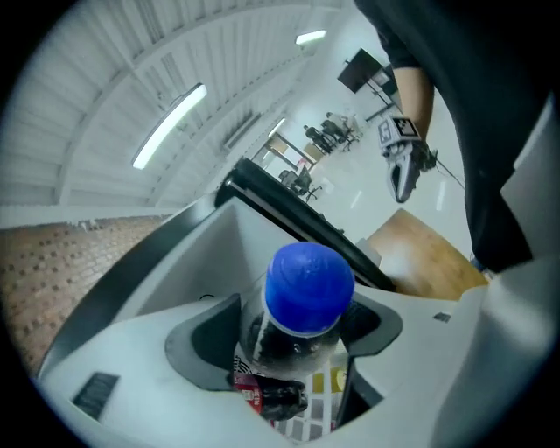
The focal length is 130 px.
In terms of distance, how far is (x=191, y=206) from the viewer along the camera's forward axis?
11.5 centimetres

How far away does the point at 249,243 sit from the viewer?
0.651ft

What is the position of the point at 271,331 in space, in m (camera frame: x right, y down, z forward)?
(-0.006, 0.064, 0.065)

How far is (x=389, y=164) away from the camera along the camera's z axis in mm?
262

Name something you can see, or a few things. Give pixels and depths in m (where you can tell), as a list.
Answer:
- blue cap [308, 288]: 0.053 m
- drink bottle [278, 346]

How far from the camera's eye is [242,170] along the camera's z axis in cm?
16.3

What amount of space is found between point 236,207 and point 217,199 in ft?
0.091

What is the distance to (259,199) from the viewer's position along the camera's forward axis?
0.186m

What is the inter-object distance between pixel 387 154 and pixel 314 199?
3354 millimetres

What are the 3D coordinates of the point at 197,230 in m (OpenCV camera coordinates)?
(-0.072, 0.007, 0.102)

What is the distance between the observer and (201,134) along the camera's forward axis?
1881 mm

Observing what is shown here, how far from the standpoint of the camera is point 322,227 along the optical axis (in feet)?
0.728

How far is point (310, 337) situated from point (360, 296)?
39 mm

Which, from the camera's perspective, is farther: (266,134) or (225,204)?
(266,134)

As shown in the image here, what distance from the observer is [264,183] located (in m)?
0.181

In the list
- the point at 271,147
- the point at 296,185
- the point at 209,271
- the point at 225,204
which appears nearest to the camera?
the point at 225,204

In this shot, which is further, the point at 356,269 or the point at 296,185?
the point at 296,185

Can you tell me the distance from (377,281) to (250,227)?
331mm
